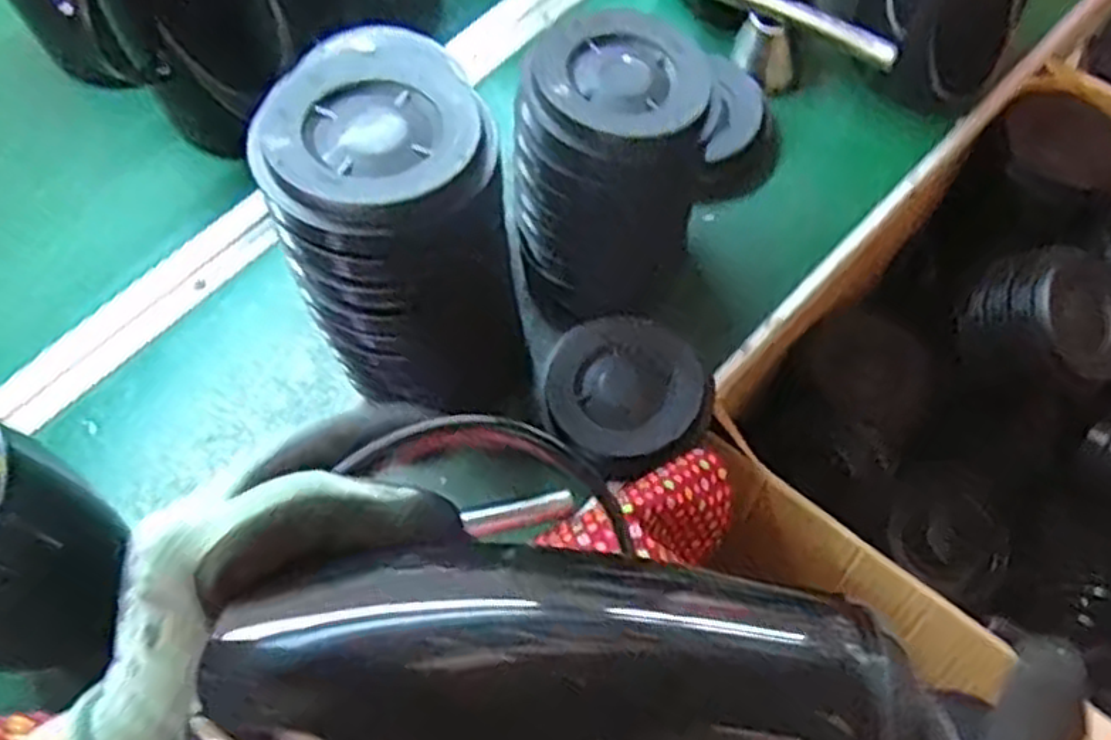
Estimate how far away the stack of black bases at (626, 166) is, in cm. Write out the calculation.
Edges: (626, 9), (584, 321)
True size ~ 21.6 cm
Apparent size = sqrt((626 - 584)**2 + (321 - 9)**2) = 315 px
Focal length ~ 900 px
Distance = focal length * true size / apparent size = 900 * 21.6 / 315 = 61.7 cm
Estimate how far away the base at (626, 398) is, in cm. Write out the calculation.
Edges: (540, 398), (712, 398)
True size ~ 12.1 cm
Apparent size = 712 - 540 = 172 px
Distance = focal length * true size / apparent size = 900 * 12.1 / 172 = 63.3 cm
